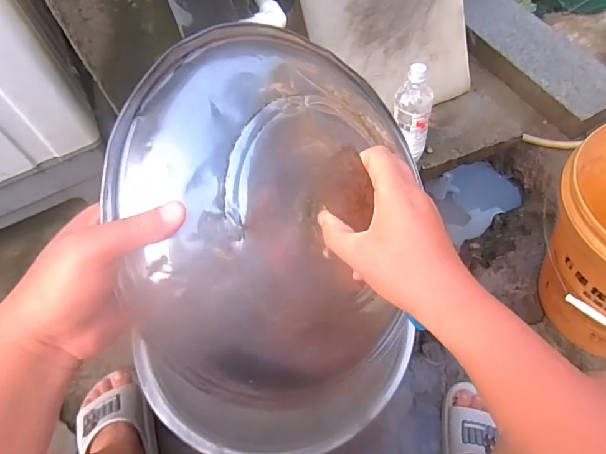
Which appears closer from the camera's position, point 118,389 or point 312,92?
point 312,92

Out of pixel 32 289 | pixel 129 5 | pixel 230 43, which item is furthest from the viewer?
pixel 129 5

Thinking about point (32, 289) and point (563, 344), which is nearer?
point (32, 289)

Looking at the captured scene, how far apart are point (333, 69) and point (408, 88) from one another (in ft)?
1.188

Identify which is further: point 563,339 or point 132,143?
point 563,339

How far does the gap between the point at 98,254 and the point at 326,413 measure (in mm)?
529

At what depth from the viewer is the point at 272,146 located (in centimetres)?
35.1

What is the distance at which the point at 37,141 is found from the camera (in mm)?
865

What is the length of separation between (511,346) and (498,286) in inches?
29.45

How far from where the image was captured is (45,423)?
1.003ft

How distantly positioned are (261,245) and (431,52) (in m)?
0.793

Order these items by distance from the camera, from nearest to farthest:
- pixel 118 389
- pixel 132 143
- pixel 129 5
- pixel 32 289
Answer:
pixel 32 289 → pixel 132 143 → pixel 129 5 → pixel 118 389

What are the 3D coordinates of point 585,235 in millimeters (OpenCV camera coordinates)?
(411, 12, 599)

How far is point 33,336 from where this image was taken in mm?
285

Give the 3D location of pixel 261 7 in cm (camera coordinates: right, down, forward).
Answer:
(-6.1, -34.4, 66.8)

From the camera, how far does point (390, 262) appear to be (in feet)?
1.037

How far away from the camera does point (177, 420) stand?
707mm

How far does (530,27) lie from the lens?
1.248 meters

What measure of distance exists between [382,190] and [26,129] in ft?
2.540

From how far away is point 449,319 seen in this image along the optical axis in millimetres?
299

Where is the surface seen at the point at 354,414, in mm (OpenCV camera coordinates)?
(87, 290, 711)

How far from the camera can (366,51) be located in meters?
0.881

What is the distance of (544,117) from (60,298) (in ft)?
4.192
